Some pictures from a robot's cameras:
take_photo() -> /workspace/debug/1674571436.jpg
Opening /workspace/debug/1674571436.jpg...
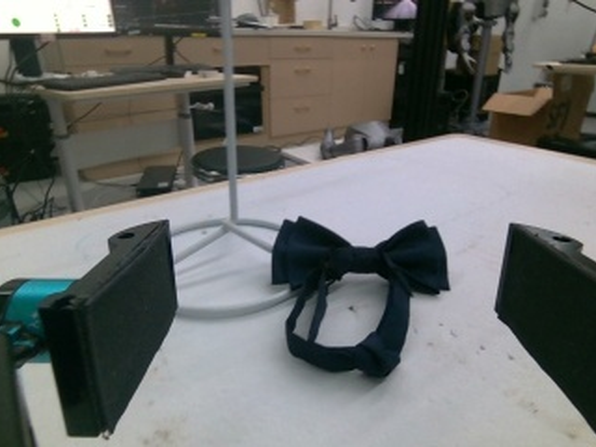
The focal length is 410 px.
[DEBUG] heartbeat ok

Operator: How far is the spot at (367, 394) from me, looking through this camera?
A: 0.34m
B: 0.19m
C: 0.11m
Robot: B: 0.19m
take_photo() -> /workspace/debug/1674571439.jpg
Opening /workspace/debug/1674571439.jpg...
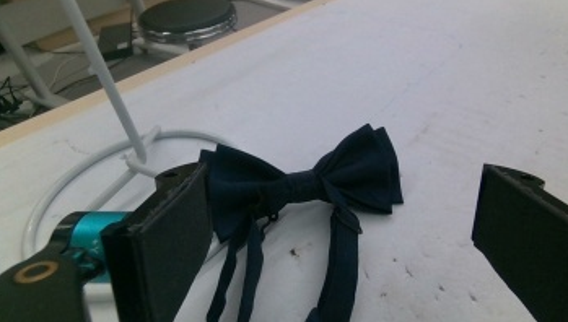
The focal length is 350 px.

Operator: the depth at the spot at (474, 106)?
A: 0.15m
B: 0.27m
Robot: B: 0.27m
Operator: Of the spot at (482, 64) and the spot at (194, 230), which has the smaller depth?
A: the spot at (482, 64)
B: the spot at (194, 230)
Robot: B: the spot at (194, 230)
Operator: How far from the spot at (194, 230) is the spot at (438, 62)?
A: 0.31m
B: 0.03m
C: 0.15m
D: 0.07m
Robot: A: 0.31m
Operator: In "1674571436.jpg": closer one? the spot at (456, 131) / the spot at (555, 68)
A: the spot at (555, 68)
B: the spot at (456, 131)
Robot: A: the spot at (555, 68)
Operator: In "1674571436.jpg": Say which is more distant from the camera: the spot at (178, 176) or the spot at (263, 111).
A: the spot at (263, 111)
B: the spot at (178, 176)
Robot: A: the spot at (263, 111)
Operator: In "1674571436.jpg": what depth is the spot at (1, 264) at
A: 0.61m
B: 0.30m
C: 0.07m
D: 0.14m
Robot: B: 0.30m
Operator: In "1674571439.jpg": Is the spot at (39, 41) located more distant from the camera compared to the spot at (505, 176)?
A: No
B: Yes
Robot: B: Yes
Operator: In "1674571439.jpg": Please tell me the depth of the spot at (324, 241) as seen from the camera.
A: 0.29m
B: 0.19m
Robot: B: 0.19m
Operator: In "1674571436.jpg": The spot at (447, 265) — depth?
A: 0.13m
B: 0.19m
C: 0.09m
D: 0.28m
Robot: D: 0.28m
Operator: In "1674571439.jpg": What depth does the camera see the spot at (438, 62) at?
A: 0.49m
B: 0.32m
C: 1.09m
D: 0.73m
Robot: B: 0.32m
